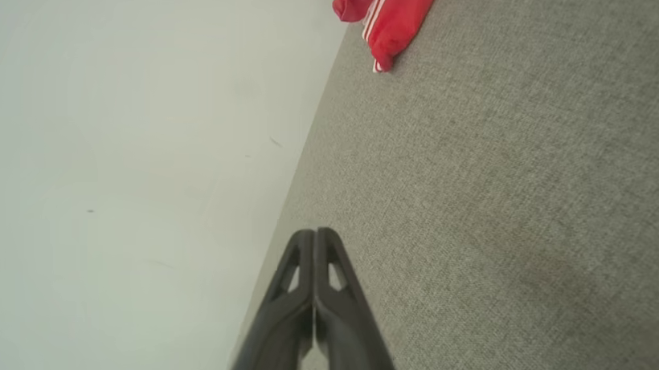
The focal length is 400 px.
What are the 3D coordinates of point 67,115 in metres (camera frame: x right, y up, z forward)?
(-0.339, 0.089, 0.504)

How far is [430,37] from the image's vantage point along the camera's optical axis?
0.208 m

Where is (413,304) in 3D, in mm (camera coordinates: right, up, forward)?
(36, -52, 168)

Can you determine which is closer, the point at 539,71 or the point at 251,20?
the point at 539,71

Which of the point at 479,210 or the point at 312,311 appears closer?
the point at 312,311

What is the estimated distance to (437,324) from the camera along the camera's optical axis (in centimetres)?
15.2

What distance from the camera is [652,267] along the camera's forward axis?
3.67 inches

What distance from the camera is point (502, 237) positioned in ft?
0.442

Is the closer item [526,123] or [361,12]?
[526,123]

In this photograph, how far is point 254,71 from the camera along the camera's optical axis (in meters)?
0.524

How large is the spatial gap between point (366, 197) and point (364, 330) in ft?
0.554

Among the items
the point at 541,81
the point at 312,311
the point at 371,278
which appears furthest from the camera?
the point at 371,278

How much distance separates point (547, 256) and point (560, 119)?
43 mm

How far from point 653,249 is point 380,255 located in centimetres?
12.5

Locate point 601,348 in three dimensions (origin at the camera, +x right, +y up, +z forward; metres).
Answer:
(0.070, -0.042, 0.099)

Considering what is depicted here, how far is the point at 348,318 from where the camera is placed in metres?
0.071

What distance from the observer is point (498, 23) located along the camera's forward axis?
0.531 ft

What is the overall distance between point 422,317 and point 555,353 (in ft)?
0.193

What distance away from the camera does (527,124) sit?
13.6 centimetres

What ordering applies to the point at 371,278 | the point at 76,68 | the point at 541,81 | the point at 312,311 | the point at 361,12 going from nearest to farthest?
the point at 312,311 → the point at 541,81 → the point at 371,278 → the point at 361,12 → the point at 76,68

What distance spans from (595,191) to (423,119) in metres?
0.098

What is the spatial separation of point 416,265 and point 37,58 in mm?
520

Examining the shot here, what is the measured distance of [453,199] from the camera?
161 mm
